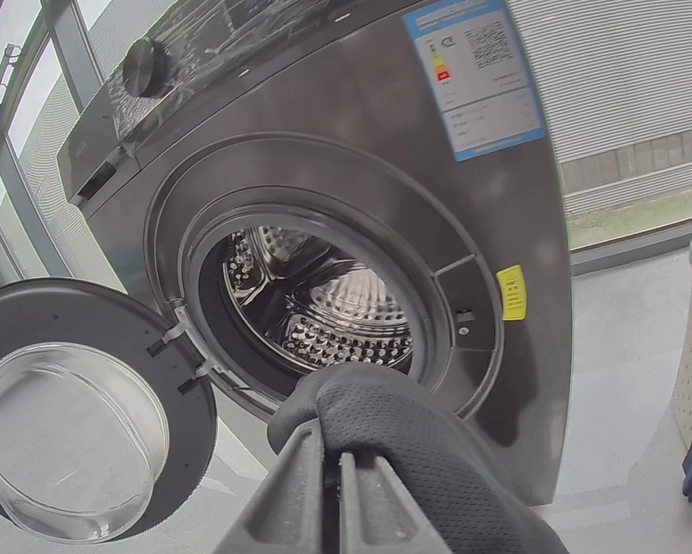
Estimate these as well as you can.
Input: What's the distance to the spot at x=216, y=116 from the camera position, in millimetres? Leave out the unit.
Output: 241
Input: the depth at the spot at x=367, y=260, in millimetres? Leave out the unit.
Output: 278
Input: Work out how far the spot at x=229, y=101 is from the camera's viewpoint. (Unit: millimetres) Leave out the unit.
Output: 230
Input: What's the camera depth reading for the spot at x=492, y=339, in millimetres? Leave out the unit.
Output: 283
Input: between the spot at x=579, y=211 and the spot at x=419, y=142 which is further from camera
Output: spot at x=579, y=211
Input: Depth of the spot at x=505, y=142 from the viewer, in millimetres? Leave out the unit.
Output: 193
